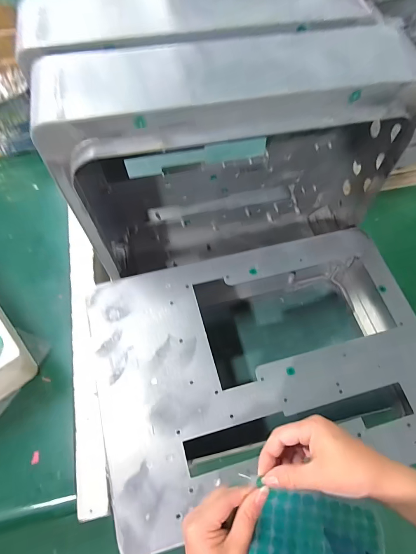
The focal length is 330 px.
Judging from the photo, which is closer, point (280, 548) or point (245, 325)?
point (280, 548)

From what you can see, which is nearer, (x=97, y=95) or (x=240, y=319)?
(x=97, y=95)

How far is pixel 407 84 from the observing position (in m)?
0.391

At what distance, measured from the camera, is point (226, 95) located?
0.383 meters

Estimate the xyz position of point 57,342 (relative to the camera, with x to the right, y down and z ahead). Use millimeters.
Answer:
(-269, 122, 594)

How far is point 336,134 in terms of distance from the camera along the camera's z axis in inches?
21.97

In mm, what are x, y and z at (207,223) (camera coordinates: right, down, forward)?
(0, -106, 688)

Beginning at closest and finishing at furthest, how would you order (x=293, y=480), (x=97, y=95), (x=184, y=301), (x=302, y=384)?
(x=293, y=480) < (x=97, y=95) < (x=302, y=384) < (x=184, y=301)

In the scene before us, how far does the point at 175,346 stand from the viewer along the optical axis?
1.444 feet

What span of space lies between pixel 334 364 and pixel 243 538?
0.795 feet

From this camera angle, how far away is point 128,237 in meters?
0.667

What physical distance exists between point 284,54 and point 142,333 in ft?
1.248

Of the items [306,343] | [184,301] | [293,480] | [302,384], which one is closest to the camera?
[293,480]

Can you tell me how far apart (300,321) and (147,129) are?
1.341 ft

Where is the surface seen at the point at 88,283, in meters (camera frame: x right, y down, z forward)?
(-0.227, 0.015, 0.640)

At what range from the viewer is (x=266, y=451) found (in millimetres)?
292

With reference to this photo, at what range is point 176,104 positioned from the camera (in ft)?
1.211

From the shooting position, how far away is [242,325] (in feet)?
1.952

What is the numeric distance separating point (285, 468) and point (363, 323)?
1.218 feet

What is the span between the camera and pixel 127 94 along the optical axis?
1.210 feet

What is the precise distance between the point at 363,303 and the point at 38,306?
2.019 ft

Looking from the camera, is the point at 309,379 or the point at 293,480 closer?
the point at 293,480

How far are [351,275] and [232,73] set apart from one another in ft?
1.321
